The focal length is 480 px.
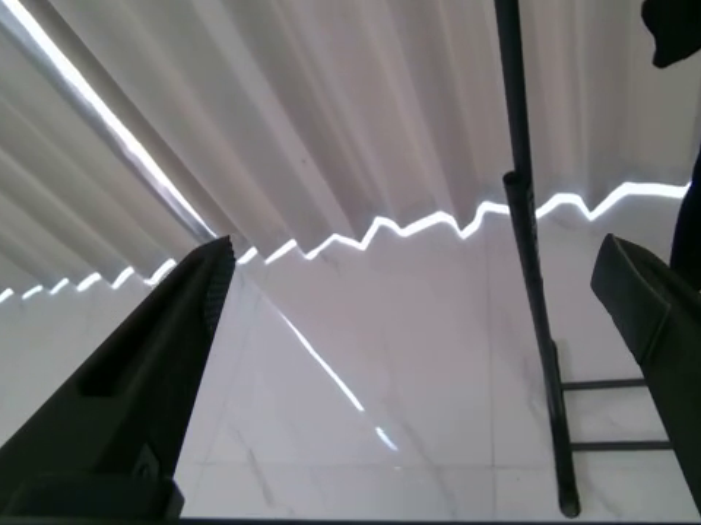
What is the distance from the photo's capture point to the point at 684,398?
0.517 feet

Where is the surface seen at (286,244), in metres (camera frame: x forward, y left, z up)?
(1.552, 0.202, 0.059)

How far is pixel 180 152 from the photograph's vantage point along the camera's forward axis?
1283 millimetres

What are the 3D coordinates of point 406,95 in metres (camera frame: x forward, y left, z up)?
(1.046, -0.126, 0.371)

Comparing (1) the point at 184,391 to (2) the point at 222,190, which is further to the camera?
(2) the point at 222,190

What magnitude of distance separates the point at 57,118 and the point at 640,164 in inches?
58.02

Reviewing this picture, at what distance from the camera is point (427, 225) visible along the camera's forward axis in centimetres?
141.1

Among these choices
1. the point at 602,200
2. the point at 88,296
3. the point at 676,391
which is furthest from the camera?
the point at 88,296

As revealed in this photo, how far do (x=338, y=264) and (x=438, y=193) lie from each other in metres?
0.385

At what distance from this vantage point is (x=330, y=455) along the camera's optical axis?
1.149 m

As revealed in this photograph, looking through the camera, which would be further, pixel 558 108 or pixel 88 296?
pixel 88 296

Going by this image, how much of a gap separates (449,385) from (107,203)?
1.143 meters

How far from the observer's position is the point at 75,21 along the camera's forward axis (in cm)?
103.4

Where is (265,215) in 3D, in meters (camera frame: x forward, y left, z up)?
(1.460, 0.256, 0.144)

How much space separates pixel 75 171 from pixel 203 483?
93.7 centimetres

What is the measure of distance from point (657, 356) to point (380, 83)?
100.6cm

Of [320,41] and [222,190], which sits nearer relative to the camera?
[320,41]

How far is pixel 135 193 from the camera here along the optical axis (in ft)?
4.707

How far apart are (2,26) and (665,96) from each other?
4.738 feet

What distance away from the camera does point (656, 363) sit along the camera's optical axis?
17.6 cm

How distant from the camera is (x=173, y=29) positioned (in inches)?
40.42

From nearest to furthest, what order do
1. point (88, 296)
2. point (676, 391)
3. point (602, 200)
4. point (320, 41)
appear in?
point (676, 391) < point (320, 41) < point (602, 200) < point (88, 296)

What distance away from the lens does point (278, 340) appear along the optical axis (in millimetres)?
1395
